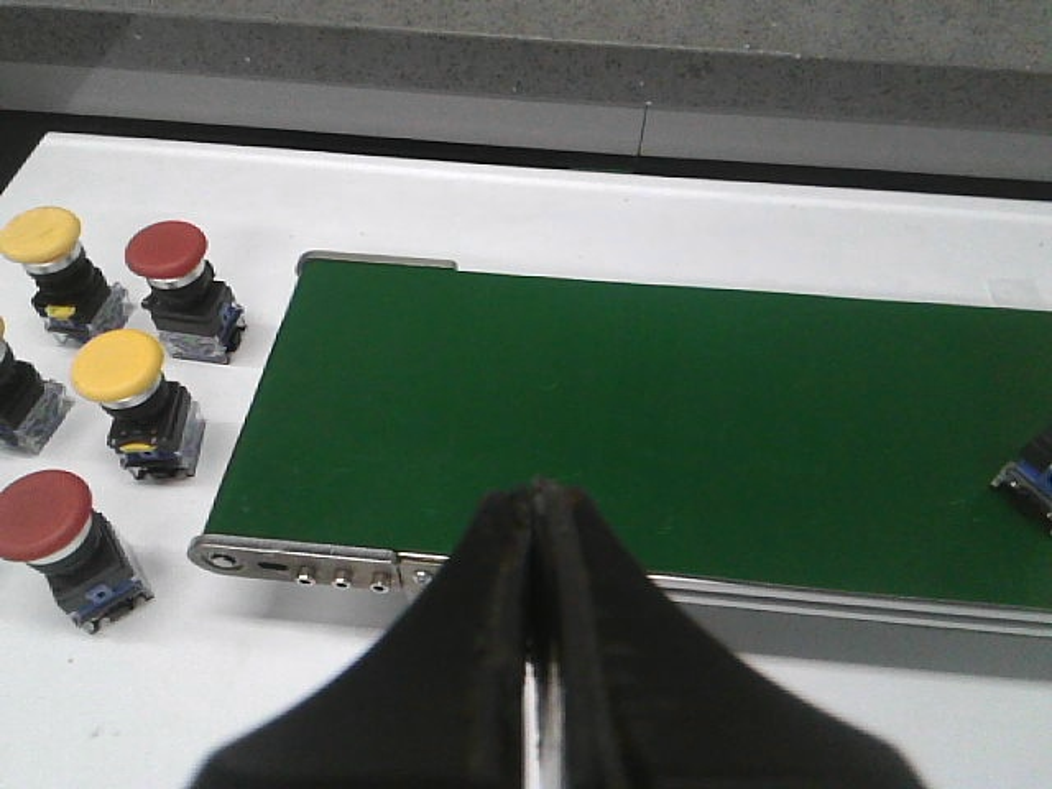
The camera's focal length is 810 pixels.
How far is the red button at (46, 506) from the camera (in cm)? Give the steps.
Physical size ≈ 3.5 cm
Edge pixels: (46, 470), (46, 556)
Size in the image = 556 − 470 = 86 px
Depth = focal length × physical size / size in the image = 810 × 3.5 / 86 = 33.0 cm
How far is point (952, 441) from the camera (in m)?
0.34
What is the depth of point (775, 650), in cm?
35.5
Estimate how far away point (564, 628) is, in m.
0.08
